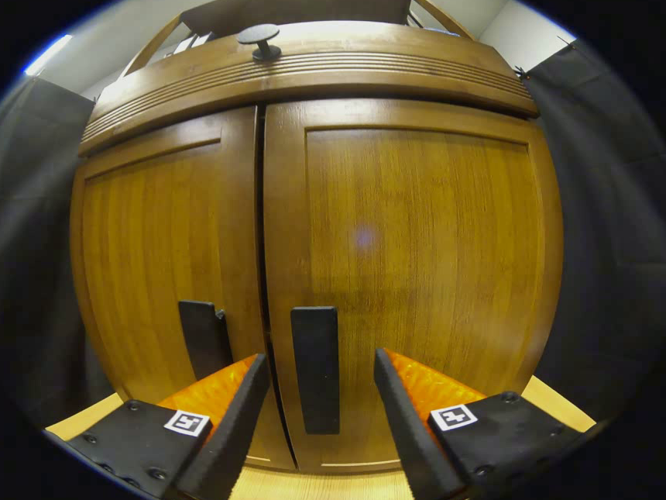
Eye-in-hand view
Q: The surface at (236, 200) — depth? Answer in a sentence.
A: That's 0.182 metres.
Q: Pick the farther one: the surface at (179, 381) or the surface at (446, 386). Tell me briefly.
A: Looks like the surface at (179, 381).
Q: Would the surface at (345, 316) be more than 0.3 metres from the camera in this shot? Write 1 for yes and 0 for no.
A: 0
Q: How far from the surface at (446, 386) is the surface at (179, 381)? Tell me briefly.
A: 0.263 metres
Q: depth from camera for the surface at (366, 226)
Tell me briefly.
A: Roughly 0.183 metres.
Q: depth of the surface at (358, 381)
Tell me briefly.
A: Looks like 0.195 metres.
